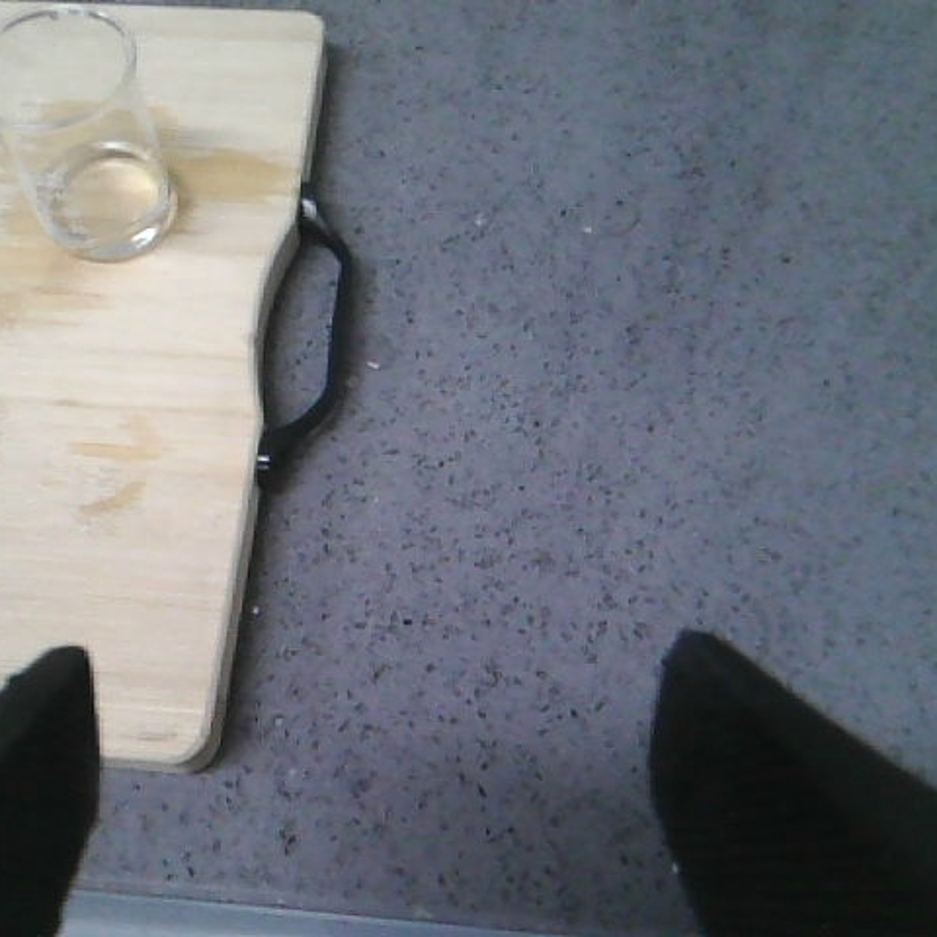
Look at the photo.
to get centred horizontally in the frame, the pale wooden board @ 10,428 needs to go right.
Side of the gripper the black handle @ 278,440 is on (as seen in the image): left
